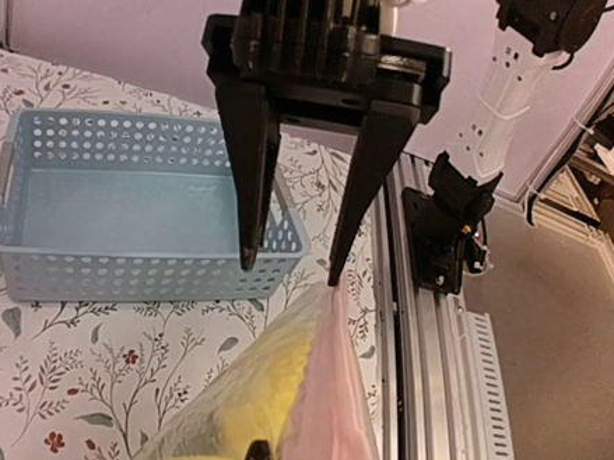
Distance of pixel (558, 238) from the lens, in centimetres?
83.2 centimetres

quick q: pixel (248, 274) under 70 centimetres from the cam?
yes

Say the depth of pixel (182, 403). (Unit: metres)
0.381 metres

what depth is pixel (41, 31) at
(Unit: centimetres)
69.1 centimetres

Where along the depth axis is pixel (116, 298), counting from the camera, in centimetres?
41.8 centimetres

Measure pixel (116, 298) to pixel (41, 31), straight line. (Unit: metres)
0.569 metres

